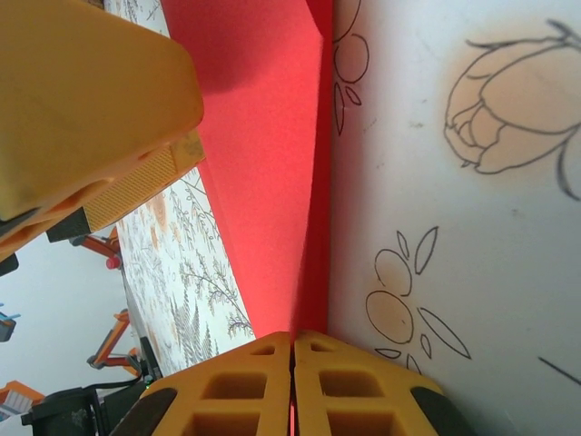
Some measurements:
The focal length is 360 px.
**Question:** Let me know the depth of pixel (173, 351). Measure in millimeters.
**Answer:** 326

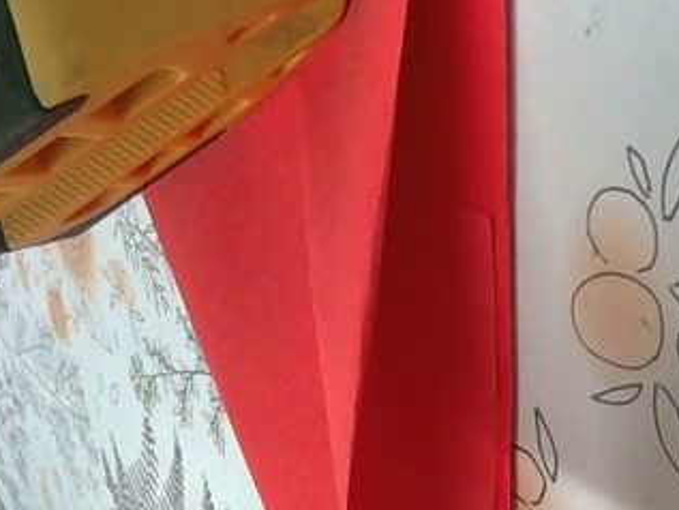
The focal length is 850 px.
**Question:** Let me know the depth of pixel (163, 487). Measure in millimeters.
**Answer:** 248

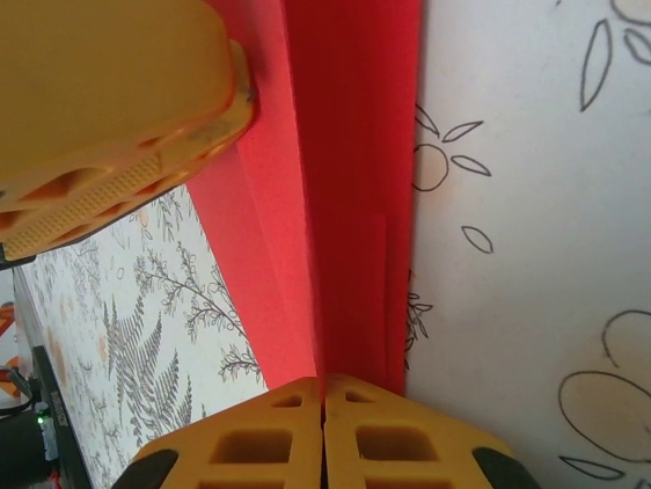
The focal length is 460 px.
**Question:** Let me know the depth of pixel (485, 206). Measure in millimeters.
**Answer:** 68

